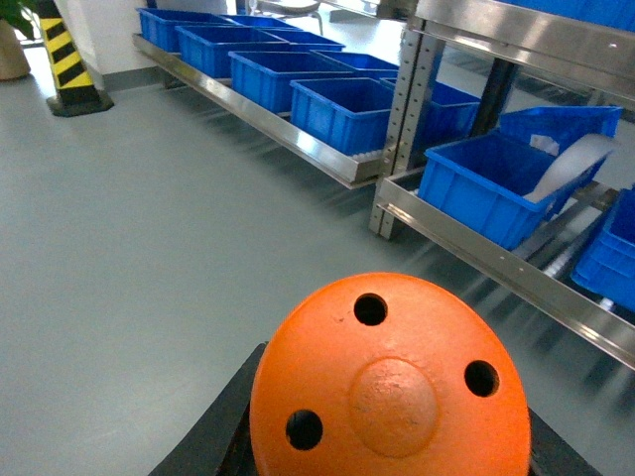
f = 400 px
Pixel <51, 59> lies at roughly 2.2 metres from the camera.
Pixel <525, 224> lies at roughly 1.1 metres from the camera.
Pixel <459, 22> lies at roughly 0.9 metres from the camera.
